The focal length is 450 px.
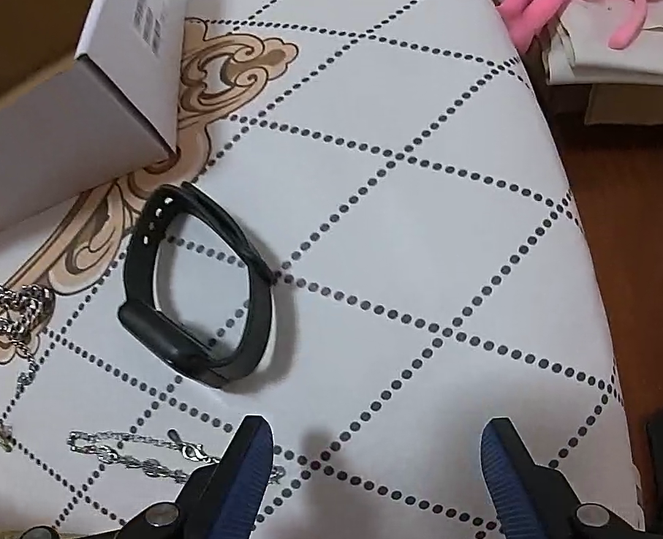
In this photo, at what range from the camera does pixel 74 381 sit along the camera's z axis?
0.159 m

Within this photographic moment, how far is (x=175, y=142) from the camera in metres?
0.176

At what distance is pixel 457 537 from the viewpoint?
121 millimetres

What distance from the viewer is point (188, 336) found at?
0.407 feet

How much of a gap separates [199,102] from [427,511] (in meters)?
0.183

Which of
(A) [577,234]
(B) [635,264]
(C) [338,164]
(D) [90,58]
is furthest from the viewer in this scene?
(B) [635,264]

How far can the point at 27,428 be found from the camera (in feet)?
0.519

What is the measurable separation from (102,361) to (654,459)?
2.102ft

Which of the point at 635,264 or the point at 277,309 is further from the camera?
the point at 635,264

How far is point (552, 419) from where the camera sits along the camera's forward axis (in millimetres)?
125

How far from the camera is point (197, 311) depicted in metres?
0.157

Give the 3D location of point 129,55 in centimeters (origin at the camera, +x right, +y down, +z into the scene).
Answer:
(-7.4, -7.8, 13.9)

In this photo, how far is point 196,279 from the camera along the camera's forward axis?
160mm

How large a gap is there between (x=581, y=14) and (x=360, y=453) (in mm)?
570

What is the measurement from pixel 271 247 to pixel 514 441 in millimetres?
103

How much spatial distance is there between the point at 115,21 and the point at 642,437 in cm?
67.5

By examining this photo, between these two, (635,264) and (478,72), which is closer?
(478,72)

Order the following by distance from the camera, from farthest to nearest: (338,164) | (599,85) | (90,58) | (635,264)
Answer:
(635,264)
(599,85)
(338,164)
(90,58)

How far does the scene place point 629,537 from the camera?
0.054 metres

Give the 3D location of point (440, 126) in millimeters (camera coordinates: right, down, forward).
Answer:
(40, -54, 160)

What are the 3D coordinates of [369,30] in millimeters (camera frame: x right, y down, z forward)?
(14, -106, 179)

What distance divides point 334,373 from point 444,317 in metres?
0.040
